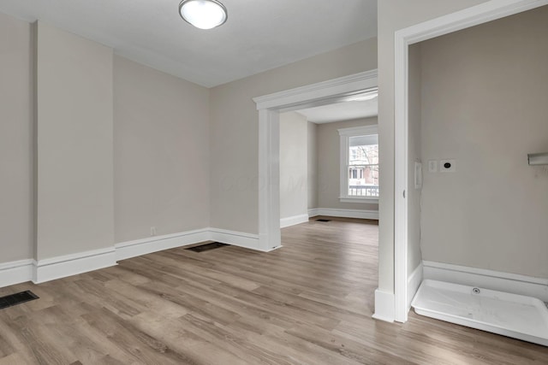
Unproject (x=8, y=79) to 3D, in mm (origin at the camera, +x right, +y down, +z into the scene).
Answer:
(-2735, -1057, 2785)

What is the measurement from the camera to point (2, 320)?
80.6 inches

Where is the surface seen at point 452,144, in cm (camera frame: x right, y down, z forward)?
(177, -38, 268)

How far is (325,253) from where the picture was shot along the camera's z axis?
395 cm

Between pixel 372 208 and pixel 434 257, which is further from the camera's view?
pixel 372 208

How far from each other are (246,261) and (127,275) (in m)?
1.39

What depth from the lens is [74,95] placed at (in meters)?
3.09

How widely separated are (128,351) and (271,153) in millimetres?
3090

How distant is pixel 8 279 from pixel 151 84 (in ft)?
9.46

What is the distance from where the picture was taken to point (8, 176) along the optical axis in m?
2.77

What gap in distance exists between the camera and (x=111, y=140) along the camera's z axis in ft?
11.2

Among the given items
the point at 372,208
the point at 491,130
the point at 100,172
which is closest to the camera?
the point at 491,130

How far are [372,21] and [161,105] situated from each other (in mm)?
3079

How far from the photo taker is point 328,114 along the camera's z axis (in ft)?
23.3

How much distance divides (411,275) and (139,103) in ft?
13.1

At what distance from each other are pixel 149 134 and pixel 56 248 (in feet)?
6.05

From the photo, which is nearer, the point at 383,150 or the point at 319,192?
the point at 383,150

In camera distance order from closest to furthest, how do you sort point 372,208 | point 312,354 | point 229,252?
point 312,354 < point 229,252 < point 372,208

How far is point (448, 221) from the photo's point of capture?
271 centimetres

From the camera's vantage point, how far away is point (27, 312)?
2182 mm

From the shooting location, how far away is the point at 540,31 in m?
2.31

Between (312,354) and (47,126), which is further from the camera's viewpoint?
(47,126)

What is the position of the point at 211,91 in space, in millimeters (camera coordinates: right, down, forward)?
(-1127, -1625, 4848)
